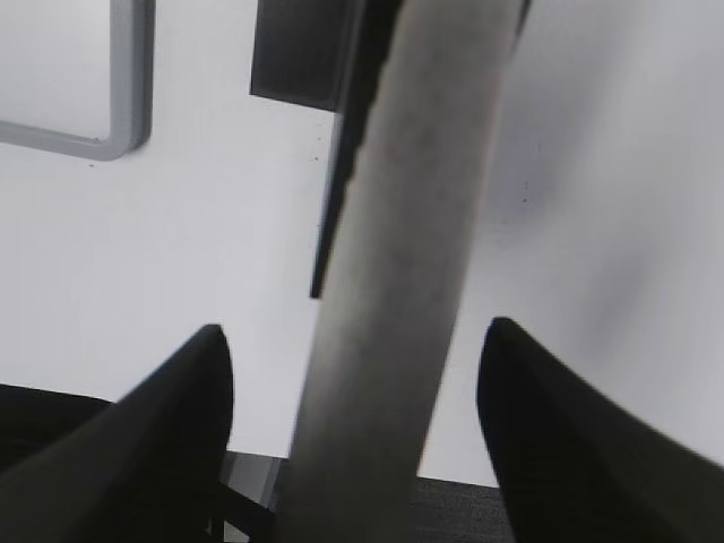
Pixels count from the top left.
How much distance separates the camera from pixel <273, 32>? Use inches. About 7.1 inches.
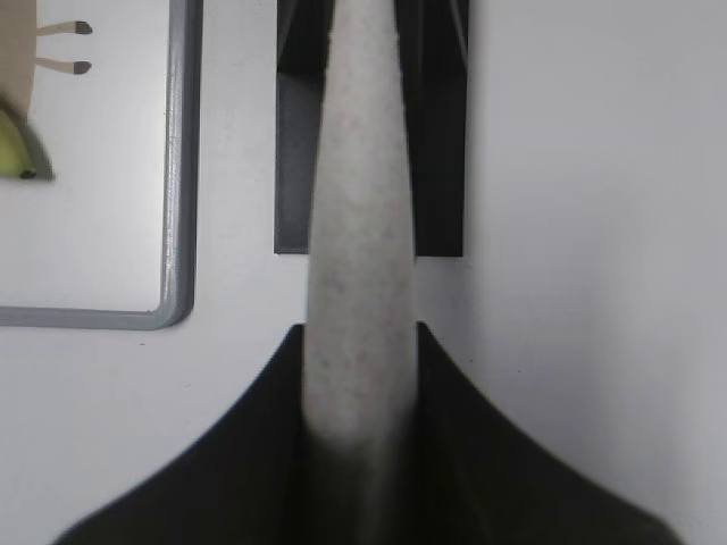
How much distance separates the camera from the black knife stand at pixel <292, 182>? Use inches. About 9.1 inches.
